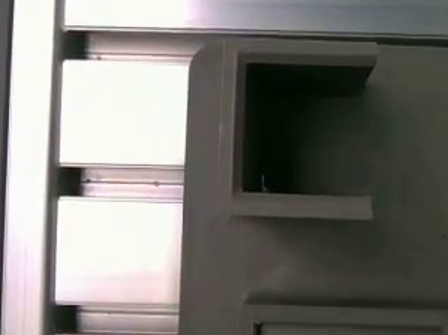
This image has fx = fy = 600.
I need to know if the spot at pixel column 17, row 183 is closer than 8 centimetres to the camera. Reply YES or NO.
NO.

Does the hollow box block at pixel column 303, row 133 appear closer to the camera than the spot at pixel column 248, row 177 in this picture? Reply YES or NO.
NO.

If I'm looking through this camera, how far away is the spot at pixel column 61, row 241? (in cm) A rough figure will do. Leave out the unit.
18

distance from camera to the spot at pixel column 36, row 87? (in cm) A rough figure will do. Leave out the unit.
18

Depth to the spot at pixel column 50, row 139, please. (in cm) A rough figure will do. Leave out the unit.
18

